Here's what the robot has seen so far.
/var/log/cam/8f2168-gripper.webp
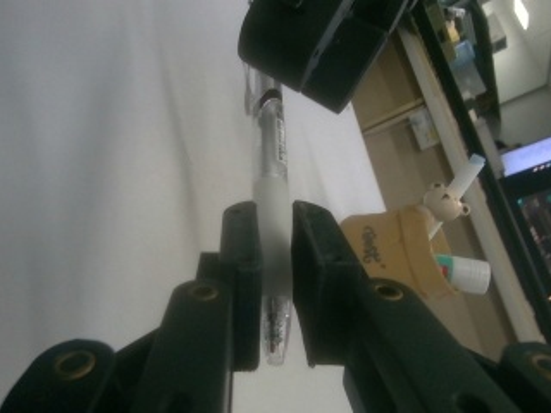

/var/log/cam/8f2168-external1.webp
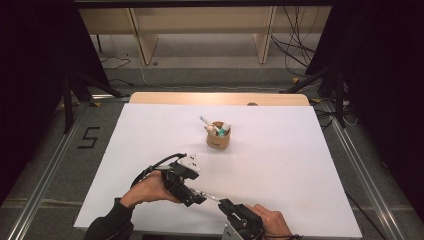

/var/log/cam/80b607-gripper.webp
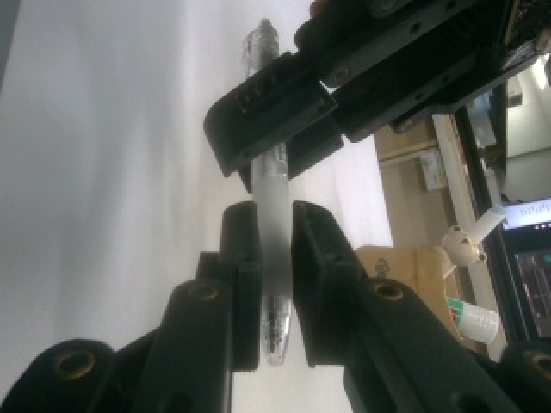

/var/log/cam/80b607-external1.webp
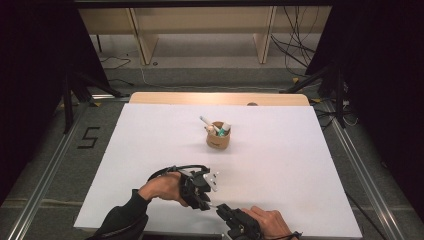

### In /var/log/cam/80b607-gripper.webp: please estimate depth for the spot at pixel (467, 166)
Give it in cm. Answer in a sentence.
The spot at pixel (467, 166) sits 123.4 cm from the camera.

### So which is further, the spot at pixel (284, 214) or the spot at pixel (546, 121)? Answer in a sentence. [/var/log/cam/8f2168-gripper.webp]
Checking the spot at pixel (284, 214) against the spot at pixel (546, 121), the farther from the camera turns out to be the spot at pixel (546, 121).

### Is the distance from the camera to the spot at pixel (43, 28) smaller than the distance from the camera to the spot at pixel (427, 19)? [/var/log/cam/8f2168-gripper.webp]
yes

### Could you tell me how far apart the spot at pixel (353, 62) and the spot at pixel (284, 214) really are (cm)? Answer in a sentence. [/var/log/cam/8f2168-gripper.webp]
As the crow flies, the spot at pixel (353, 62) to the spot at pixel (284, 214) is 11.1 cm.

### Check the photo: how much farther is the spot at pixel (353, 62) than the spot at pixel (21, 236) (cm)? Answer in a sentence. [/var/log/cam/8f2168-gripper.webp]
Relative to the camera, the spot at pixel (353, 62) is deeper than the spot at pixel (21, 236) by 6.0 cm.

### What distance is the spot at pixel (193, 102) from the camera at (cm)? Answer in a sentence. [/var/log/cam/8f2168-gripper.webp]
From the look of it, the spot at pixel (193, 102) is 22.7 cm from the camera.

